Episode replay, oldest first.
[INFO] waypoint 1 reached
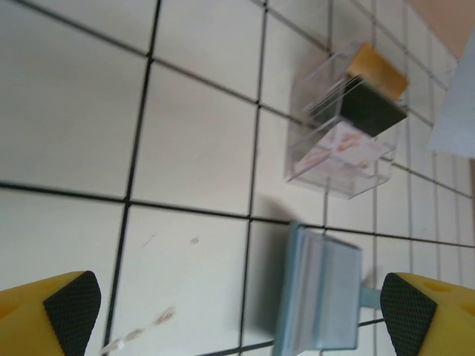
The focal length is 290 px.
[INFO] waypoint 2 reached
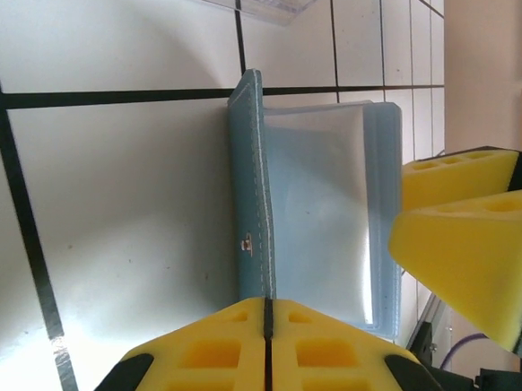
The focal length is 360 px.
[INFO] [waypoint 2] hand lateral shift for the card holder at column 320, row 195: 2cm to the right.
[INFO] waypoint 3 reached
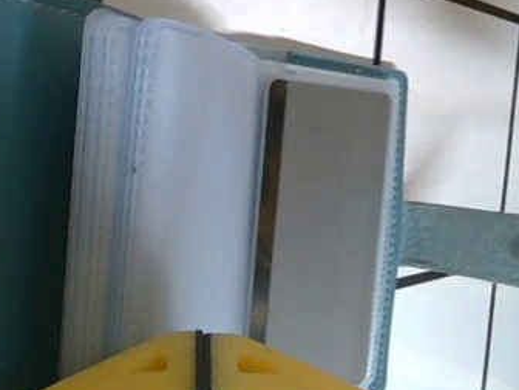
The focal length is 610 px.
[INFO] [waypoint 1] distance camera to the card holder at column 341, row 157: 28cm.
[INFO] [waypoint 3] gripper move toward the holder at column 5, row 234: 3cm to the left; 3cm up; 1cm back.
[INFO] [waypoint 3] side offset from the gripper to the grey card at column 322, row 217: 3cm to the right.
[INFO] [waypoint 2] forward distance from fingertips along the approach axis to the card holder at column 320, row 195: 5cm.
